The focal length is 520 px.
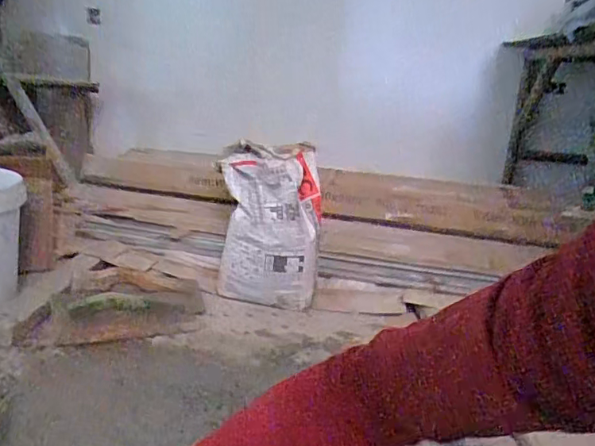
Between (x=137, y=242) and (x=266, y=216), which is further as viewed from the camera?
(x=137, y=242)

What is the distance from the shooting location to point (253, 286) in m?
1.326

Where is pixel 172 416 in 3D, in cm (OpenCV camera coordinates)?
(-19.5, 30.2, 81.0)

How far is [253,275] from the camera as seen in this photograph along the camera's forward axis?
1313mm

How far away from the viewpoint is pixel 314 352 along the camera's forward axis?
1178mm

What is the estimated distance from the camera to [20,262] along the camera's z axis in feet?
4.121

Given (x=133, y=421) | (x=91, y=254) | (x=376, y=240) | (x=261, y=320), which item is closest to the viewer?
(x=133, y=421)

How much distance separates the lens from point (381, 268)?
151.7 cm

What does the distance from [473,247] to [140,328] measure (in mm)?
982

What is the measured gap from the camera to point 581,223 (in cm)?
153.5

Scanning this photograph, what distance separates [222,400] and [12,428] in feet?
1.081

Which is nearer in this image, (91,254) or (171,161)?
(91,254)

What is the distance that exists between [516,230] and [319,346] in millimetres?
724

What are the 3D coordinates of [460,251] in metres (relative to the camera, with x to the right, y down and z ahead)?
(0.473, 0.084, 1.555)

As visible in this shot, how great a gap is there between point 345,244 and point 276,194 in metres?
0.352

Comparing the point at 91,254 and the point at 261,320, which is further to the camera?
the point at 91,254

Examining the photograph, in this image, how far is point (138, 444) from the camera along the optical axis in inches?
29.75

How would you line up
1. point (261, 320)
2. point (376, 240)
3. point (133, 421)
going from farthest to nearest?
point (376, 240) → point (261, 320) → point (133, 421)

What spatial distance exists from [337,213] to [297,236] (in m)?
0.309

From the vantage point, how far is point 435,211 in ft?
5.358

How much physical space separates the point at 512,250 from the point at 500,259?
0.136ft

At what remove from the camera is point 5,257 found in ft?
3.931

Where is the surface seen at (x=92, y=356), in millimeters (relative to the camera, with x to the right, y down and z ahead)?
(-400, 261, 1003)
